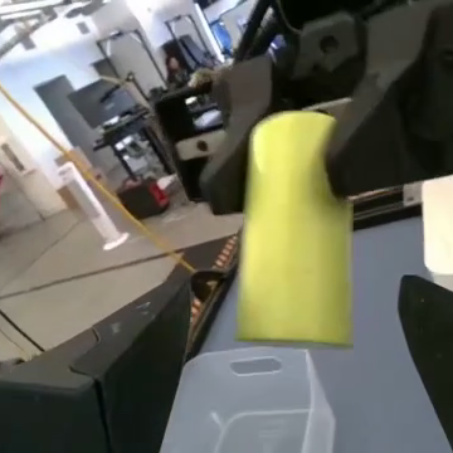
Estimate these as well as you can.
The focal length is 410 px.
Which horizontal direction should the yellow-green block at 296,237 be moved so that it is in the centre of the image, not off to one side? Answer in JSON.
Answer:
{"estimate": "left"}
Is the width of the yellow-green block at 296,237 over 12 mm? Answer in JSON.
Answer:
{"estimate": true}
